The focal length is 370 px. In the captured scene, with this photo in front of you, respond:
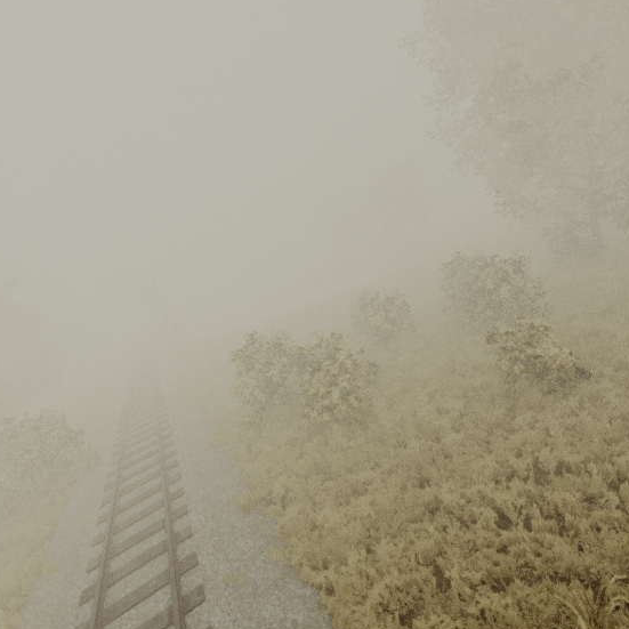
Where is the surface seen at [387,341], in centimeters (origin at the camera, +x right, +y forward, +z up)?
(346, 1726, -133)

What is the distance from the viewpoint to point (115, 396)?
1028 inches

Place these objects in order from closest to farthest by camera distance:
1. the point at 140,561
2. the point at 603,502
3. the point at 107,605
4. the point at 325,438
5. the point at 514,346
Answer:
the point at 603,502 → the point at 107,605 → the point at 140,561 → the point at 514,346 → the point at 325,438

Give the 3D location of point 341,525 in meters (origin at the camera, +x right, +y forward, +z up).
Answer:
(0.59, 7.76, -4.56)

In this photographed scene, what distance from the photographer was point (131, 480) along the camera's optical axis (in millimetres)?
12475

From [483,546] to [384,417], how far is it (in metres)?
5.00

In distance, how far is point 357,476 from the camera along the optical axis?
353 inches

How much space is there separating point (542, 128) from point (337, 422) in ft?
50.2

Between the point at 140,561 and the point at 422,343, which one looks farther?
the point at 422,343

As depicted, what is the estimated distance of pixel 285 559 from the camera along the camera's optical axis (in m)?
7.27

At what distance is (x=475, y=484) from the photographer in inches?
305

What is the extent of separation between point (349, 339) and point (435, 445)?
39.2 feet

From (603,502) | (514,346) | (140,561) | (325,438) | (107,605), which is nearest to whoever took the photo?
(603,502)

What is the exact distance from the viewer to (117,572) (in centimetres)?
814

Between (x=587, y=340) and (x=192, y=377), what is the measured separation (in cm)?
2061

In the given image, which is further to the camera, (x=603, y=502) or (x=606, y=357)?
(x=606, y=357)

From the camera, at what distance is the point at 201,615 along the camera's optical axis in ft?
20.9

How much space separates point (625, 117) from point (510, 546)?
19704 mm

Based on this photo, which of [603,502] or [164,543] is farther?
[164,543]

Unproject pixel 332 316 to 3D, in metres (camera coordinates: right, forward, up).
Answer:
(1.39, 27.68, -0.22)

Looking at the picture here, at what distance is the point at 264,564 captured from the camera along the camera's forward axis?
7221 mm

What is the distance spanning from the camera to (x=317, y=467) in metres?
10.1

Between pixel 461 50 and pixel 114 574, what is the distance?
1008 inches
